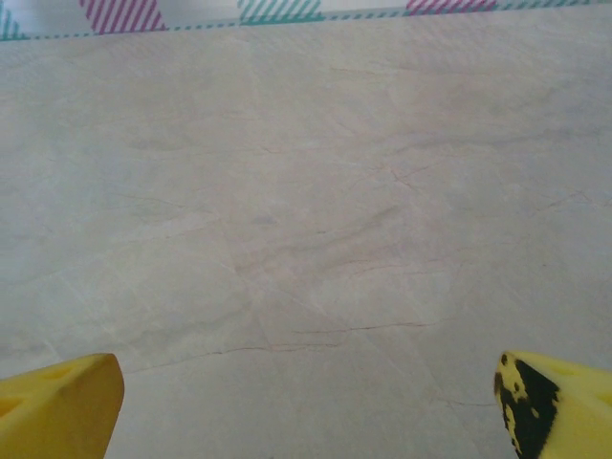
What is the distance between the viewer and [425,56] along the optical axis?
309 millimetres

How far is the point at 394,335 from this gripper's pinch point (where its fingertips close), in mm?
85

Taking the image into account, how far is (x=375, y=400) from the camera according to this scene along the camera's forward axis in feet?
0.494

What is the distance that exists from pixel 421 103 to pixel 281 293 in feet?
0.582

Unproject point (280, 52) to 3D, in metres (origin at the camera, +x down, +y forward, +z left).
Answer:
(-0.161, 0.338, 0.019)

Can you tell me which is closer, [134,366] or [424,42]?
[134,366]

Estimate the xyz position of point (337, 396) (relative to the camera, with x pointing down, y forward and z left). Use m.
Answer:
(0.068, 0.153, -0.015)

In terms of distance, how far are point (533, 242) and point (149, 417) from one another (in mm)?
197

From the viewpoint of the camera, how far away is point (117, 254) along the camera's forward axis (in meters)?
0.210

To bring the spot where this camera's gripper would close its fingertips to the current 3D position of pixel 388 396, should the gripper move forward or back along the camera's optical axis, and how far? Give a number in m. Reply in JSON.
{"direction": "forward", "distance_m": 0.058}

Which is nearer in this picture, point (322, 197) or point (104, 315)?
point (104, 315)

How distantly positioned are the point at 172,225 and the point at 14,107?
0.744ft

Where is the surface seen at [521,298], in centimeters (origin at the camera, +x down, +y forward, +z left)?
(3.1, 17.1, -10.1)

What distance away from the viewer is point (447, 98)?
0.271 metres

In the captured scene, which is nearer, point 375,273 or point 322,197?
point 375,273

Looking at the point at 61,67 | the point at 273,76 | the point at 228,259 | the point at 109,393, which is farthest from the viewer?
the point at 61,67

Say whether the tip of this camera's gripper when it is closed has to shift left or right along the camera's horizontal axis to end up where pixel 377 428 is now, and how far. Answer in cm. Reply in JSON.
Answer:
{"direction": "right", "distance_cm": 2.8}

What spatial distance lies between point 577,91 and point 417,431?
0.852 ft

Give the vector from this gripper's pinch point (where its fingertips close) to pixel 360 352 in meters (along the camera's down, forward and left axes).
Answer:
(0.018, 0.071, -0.024)

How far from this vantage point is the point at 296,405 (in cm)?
15.2

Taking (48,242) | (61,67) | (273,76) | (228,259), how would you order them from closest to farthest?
(228,259)
(48,242)
(273,76)
(61,67)

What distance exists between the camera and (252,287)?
189 mm

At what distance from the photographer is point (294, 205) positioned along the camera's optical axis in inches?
8.67

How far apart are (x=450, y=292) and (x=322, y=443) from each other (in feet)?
0.289

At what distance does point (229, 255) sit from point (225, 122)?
12.2 centimetres

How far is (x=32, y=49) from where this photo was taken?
15.52 inches

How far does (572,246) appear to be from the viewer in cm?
18.6
